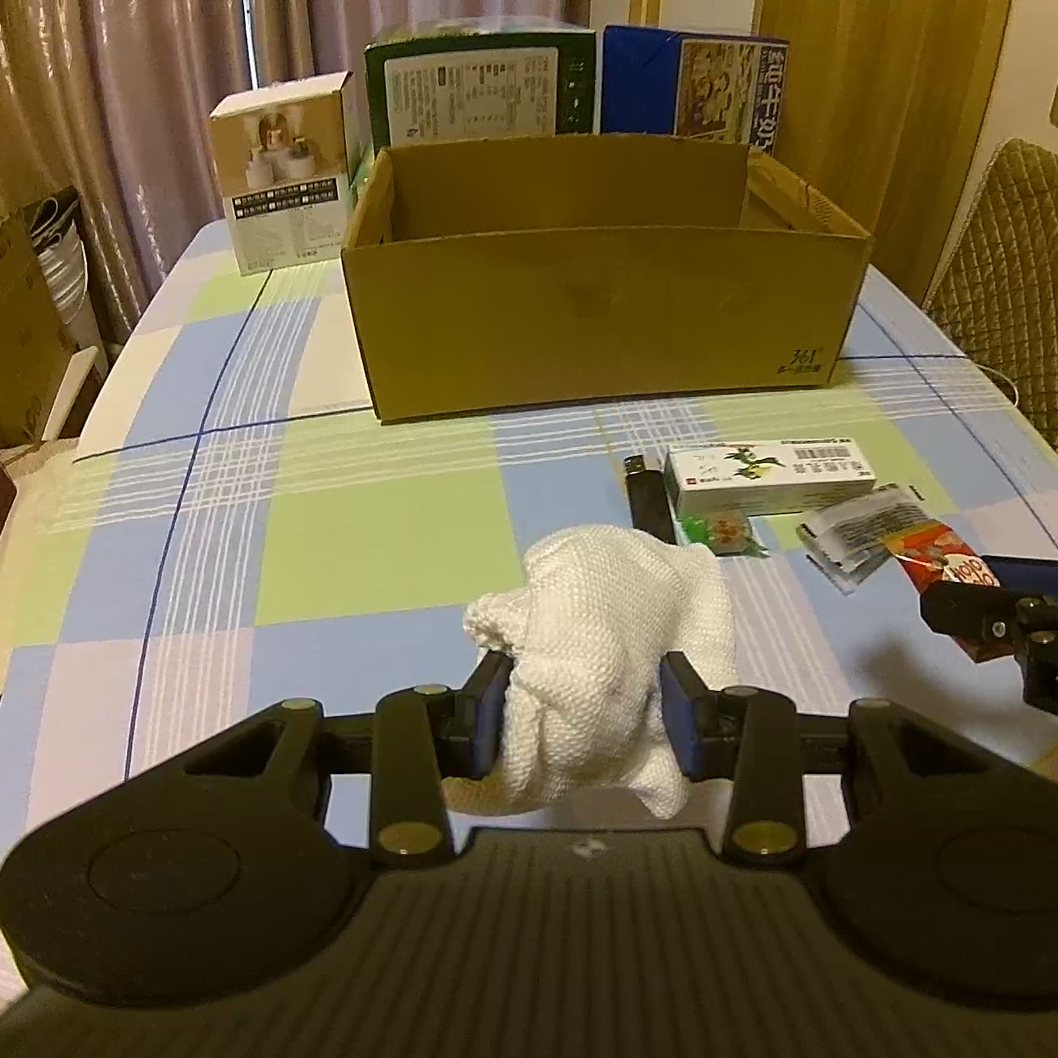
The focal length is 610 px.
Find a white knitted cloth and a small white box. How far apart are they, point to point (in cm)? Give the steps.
White knitted cloth: pixel (611, 596), depth ~ 14.3 cm
Small white box: pixel (760, 475), depth ~ 34.0 cm
Gap across the image ~ 10.2 cm
Depth gap = 34.0 - 14.3 = 19.7 cm
Total distance = sqrt(gap across the image**2 + depth gap**2) = sqrt(10.2**2 + 19.7**2) = 22.2 cm
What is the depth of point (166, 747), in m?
0.233
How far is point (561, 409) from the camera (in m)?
0.411
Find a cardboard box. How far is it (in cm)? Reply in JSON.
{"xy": [534, 269], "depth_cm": 32.6}
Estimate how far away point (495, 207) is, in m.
0.488
